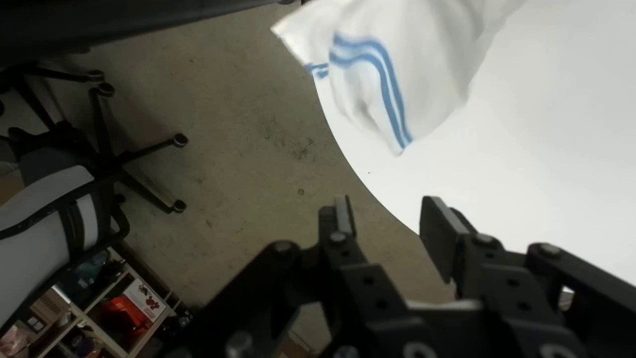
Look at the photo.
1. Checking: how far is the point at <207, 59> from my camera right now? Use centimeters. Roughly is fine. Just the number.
152
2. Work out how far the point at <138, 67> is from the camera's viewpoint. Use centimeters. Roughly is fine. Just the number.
165
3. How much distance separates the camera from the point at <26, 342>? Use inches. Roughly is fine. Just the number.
67
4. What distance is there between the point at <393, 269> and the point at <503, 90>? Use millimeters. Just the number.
1357
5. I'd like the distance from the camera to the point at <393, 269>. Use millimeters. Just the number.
1778
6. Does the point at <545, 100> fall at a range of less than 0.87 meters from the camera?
Yes
